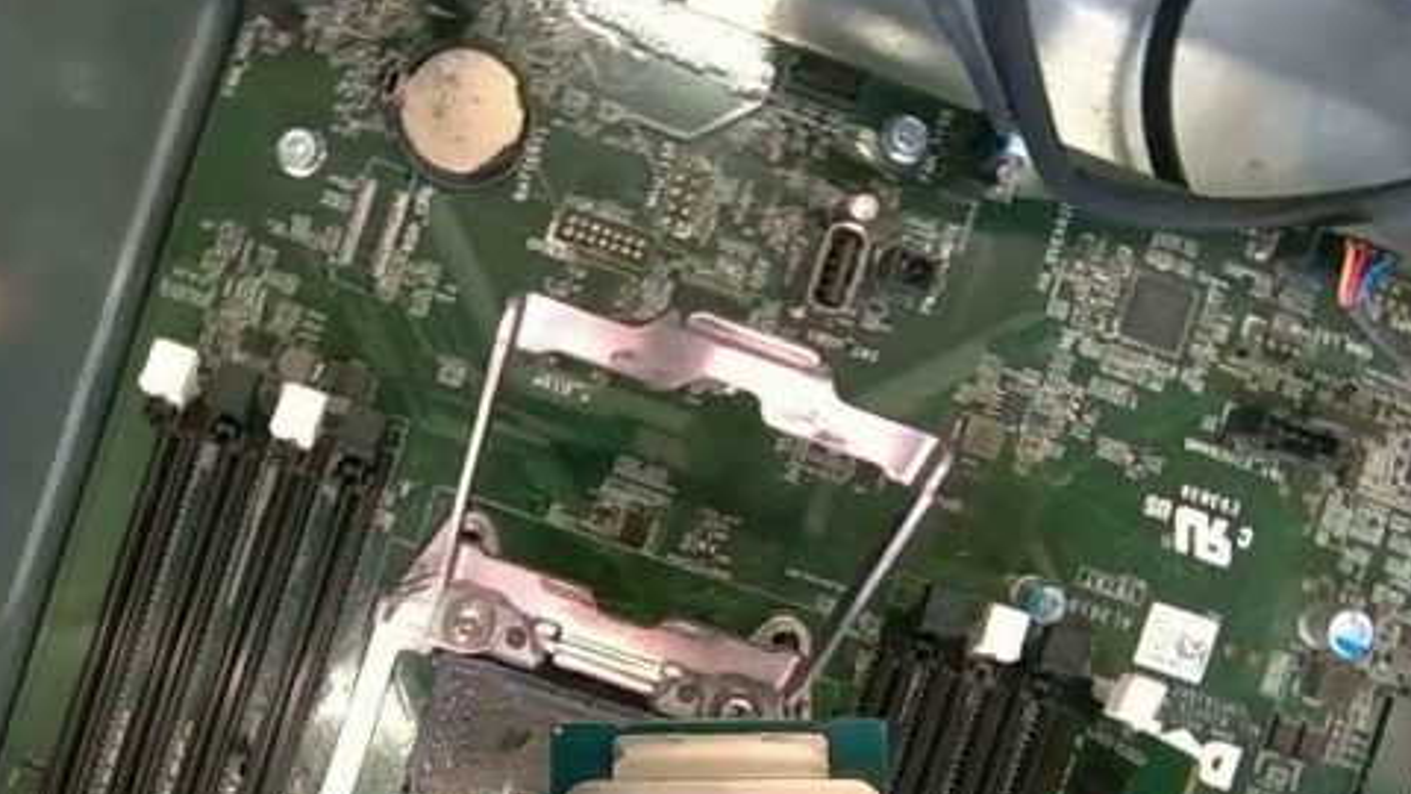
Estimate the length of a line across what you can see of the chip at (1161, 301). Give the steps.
Physical span ~ 1.2 cm
Edges: (1148, 344), (1170, 277)
Span in pixels = sqrt((1170 - 1148)**2 + (344 - 277)**2) = 71 px
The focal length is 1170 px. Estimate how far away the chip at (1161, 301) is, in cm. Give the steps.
Depth = focal length * physical span / span in pixels = 1170 * 1.2 / 71 = 19.8 cm
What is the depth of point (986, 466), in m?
0.200
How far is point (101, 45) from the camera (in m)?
0.157
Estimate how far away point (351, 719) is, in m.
0.194
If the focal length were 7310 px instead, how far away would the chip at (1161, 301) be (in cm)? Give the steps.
Depth = focal length * physical span / span in pixels = 7310 * 1.2 / 71 = 123.5 cm
